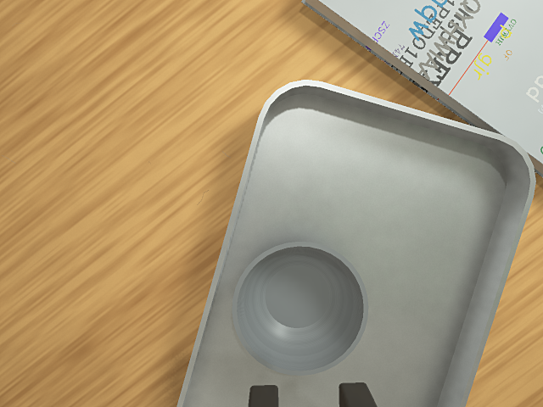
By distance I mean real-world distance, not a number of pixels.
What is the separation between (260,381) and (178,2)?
265mm

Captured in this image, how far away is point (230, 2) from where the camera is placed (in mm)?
277

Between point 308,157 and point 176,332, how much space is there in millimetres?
153

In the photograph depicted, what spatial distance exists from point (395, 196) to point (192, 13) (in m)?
0.184

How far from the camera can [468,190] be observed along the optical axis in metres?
0.284

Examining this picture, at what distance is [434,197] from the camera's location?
284mm

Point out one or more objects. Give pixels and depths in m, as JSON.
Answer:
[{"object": "tray", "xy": [396, 227], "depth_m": 0.285}]

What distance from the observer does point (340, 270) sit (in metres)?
0.270

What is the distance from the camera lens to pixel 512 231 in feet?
0.866

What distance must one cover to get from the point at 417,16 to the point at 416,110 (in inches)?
2.39

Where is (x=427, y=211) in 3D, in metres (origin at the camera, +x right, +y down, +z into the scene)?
(0.106, 0.006, 0.284)

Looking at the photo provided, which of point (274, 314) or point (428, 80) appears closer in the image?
point (428, 80)

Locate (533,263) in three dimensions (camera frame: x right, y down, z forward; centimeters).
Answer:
(18.3, 4.2, 29.1)

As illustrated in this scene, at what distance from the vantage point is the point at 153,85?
280 millimetres

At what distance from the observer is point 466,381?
268 millimetres

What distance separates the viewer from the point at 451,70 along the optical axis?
10.35 inches

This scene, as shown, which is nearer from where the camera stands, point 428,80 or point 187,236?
point 428,80
